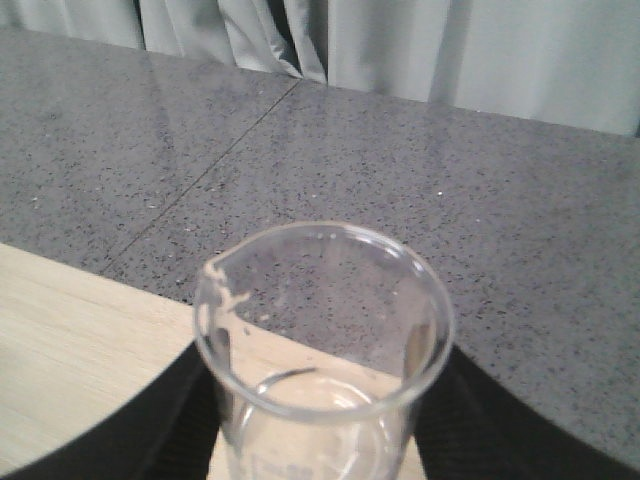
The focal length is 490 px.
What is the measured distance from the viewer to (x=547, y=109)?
44.7cm

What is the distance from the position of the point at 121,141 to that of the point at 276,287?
0.354 metres

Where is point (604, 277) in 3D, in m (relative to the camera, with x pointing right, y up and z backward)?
(0.170, -0.029, -0.300)

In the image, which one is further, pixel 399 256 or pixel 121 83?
pixel 121 83

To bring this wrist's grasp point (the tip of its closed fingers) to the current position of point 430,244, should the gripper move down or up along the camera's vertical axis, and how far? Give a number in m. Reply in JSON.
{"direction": "up", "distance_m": 0.022}

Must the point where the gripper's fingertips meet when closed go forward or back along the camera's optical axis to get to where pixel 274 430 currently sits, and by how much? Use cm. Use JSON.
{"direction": "back", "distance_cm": 2.3}

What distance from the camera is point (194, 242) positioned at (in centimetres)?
31.8

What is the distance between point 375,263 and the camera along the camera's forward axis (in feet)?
0.342

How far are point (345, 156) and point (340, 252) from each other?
0.996 ft

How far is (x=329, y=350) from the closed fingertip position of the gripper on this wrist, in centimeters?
3.1

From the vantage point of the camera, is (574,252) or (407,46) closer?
(574,252)

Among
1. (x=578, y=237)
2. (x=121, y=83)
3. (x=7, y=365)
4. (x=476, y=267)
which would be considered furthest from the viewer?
(x=121, y=83)

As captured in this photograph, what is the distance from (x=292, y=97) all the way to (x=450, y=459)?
436mm

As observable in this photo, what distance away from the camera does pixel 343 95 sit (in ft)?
1.609

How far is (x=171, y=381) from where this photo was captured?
0.089m

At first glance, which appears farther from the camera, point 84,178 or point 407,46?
point 407,46

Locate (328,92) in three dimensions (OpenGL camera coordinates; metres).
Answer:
(0.005, 0.139, -0.496)

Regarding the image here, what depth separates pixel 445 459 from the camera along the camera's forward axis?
3.60 inches

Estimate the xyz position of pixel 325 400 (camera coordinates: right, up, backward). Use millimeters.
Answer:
(0, -47, -136)

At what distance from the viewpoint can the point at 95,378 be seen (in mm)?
222

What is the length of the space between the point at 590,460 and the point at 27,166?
420 millimetres

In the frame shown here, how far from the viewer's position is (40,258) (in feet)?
0.919

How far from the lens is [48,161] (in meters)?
0.388

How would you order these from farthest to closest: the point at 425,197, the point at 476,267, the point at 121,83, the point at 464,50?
the point at 121,83 → the point at 464,50 → the point at 425,197 → the point at 476,267

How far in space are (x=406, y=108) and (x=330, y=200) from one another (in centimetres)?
16.7

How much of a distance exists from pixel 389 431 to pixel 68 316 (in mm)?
199

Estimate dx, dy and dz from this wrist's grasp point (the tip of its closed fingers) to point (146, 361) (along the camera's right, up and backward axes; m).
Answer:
(-0.083, -0.029, -0.111)
